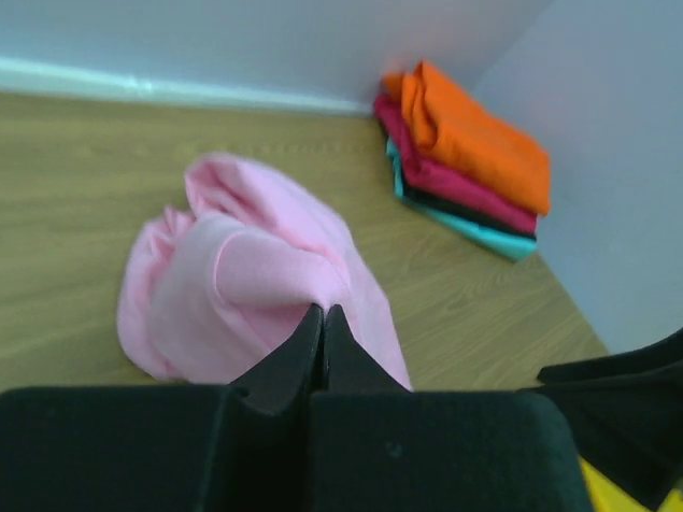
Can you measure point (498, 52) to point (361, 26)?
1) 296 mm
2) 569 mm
1)
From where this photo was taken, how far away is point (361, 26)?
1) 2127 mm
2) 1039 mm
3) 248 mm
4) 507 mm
4)
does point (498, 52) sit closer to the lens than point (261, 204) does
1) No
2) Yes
1)
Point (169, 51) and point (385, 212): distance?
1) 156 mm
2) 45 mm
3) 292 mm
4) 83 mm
3)
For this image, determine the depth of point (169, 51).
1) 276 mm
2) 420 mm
2)
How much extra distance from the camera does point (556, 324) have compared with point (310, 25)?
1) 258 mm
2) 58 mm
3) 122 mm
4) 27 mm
3)
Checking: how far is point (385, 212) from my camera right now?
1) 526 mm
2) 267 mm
1)
